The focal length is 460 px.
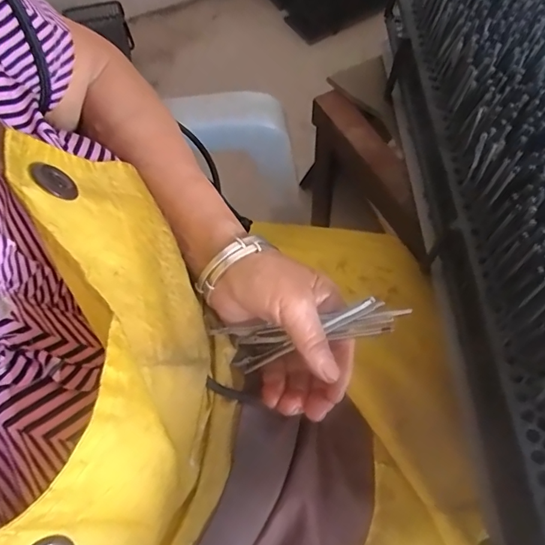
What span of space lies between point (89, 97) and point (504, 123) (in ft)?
0.999

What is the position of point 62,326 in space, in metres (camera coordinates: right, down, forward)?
(-0.109, 0.028, 0.239)

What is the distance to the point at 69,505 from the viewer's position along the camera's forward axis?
0.612 feet

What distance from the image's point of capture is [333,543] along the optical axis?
0.324m

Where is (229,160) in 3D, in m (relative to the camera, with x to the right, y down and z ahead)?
(-0.044, -0.115, 0.468)

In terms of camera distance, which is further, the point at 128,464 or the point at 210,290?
the point at 210,290

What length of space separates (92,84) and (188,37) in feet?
3.947

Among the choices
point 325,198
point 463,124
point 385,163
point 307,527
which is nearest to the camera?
point 307,527

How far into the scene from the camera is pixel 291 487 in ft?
1.061

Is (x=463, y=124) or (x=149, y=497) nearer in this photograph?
(x=149, y=497)

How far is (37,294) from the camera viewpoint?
23.4 centimetres

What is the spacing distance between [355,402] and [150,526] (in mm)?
192

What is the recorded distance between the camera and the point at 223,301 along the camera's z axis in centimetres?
30.7

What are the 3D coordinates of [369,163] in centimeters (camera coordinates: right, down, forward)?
(10.5, -11.7, 49.0)

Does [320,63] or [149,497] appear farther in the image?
[320,63]

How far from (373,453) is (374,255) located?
193 mm

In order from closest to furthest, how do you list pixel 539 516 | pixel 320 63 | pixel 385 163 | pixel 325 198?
1. pixel 539 516
2. pixel 385 163
3. pixel 325 198
4. pixel 320 63

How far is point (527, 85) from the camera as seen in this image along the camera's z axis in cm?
35.4

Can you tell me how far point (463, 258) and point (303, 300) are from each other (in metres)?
0.143

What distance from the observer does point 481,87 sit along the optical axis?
14.23 inches

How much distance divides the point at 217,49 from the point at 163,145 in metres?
1.190

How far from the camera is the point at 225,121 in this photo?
440 millimetres

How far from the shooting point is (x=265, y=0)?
1.307m
